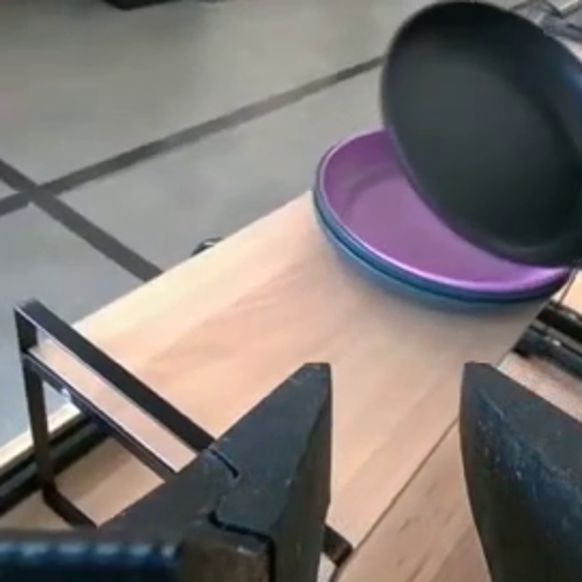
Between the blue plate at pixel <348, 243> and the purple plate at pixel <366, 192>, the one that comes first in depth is the blue plate.
